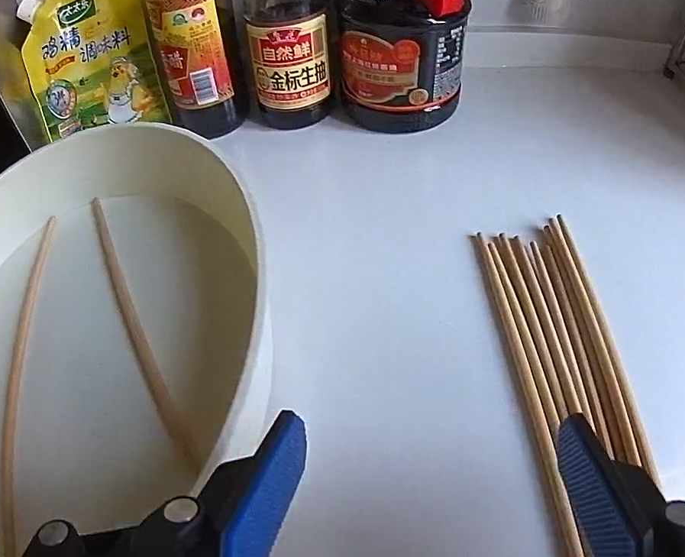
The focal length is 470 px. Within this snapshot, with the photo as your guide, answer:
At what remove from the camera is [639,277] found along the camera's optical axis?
26.8 centimetres

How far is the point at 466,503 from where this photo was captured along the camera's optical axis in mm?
206

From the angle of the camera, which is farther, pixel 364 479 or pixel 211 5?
pixel 211 5

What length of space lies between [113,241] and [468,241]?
0.239 meters

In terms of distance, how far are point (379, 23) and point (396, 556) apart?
32.1 centimetres

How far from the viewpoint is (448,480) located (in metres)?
0.214

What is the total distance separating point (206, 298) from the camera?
26.0 cm

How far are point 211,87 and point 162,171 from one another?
9.1 cm

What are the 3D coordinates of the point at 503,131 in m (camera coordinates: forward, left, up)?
(0.358, -0.129, 0.124)

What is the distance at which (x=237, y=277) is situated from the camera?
26.6cm

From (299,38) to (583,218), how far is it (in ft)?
0.795

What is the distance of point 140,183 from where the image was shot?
304mm

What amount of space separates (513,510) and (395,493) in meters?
0.060

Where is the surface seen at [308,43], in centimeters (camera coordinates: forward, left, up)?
(31.3, 3.1, 17.1)

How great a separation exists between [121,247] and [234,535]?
25.7 centimetres

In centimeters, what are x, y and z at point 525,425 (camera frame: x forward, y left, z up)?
(22.4, -9.5, -7.8)

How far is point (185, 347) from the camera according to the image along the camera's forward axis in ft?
0.799

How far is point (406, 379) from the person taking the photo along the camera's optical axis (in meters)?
0.247

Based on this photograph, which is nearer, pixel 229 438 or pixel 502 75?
pixel 229 438

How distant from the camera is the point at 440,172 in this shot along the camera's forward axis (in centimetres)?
33.4

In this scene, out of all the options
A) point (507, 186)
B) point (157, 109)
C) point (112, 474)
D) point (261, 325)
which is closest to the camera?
point (261, 325)

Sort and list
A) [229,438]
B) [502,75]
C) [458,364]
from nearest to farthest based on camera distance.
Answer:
[229,438] → [458,364] → [502,75]

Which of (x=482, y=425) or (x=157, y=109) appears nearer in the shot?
(x=482, y=425)
